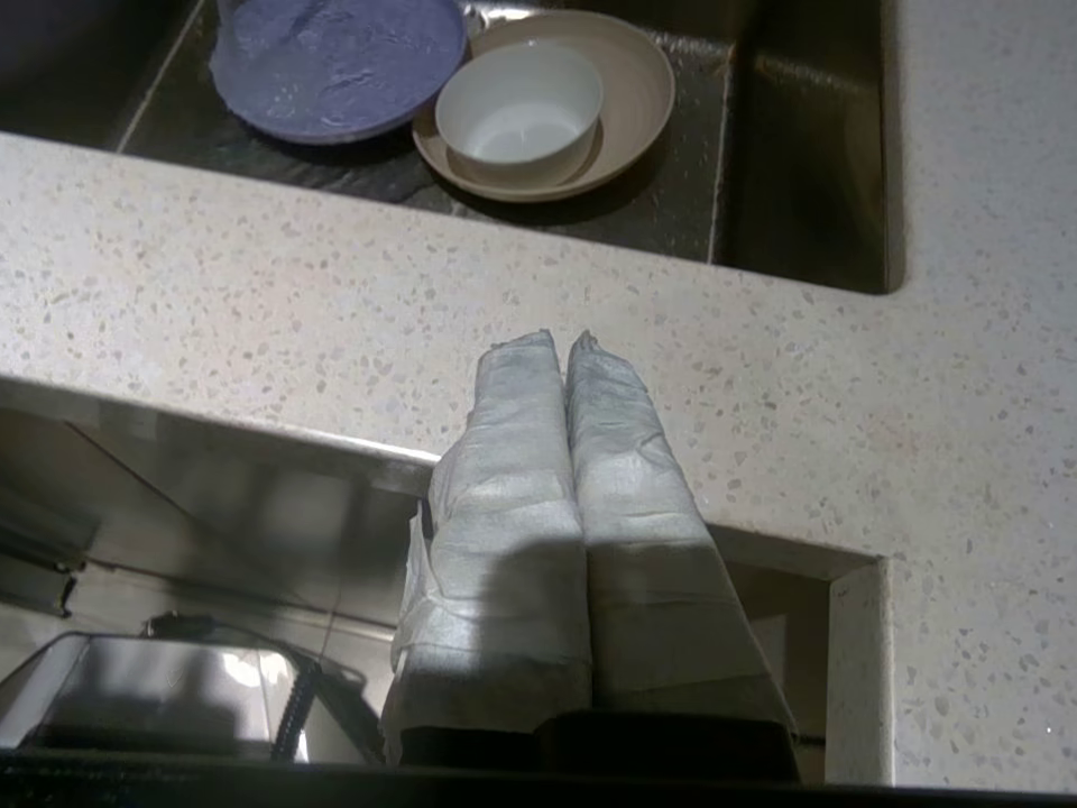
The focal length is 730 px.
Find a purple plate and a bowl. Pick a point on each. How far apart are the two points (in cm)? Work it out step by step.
Purple plate: pixel (328, 65), depth ≈ 56.0 cm
Bowl: pixel (522, 99), depth ≈ 55.8 cm
Gap across the image ≈ 15.2 cm
Depth gap = 56.0 − 55.8 = 0.2 cm
Total distance = √(gap across the image² + depth gap²) = √(15.2² + 0.2²) = 15.2 cm
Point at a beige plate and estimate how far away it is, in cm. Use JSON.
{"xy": [606, 40], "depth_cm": 56.0}
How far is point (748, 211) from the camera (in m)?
0.479
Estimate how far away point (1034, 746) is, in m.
0.195
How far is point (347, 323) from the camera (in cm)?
24.8
